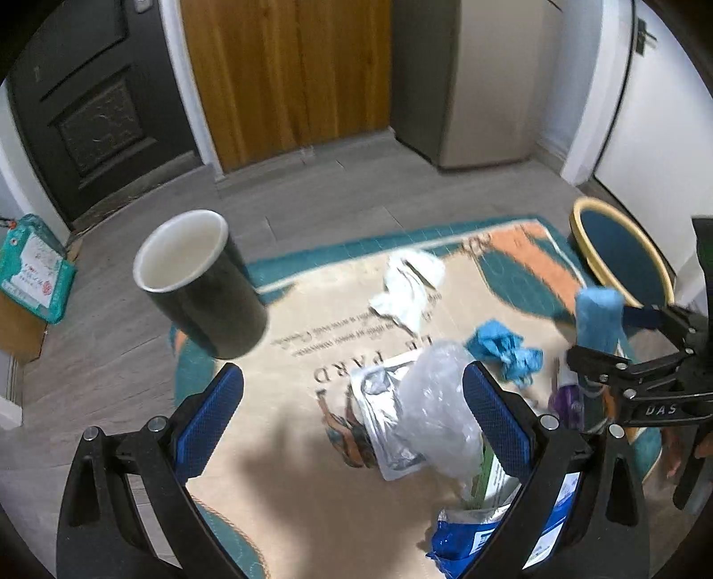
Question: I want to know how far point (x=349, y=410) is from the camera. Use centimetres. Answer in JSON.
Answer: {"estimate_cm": 20.7}

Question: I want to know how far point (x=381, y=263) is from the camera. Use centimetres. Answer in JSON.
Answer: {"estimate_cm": 28.6}

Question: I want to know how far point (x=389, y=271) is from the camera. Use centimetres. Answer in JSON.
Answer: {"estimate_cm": 26.5}

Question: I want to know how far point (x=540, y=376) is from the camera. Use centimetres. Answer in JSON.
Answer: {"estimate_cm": 21.1}

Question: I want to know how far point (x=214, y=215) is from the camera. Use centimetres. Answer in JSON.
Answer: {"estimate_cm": 18.2}

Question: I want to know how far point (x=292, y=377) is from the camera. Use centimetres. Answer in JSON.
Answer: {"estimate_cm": 22.6}

